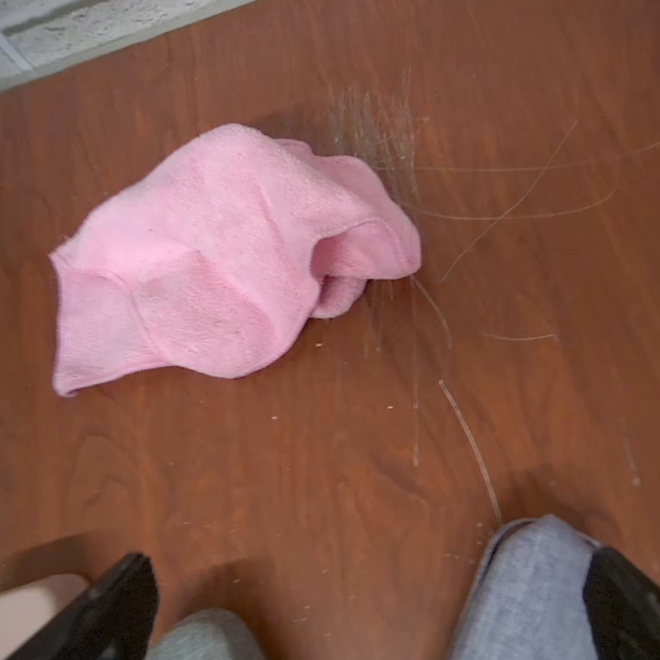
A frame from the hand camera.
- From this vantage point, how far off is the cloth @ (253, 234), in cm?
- 22.9 cm.
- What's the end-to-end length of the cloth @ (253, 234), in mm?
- 229 mm.
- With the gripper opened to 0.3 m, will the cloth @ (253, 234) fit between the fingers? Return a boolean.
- True
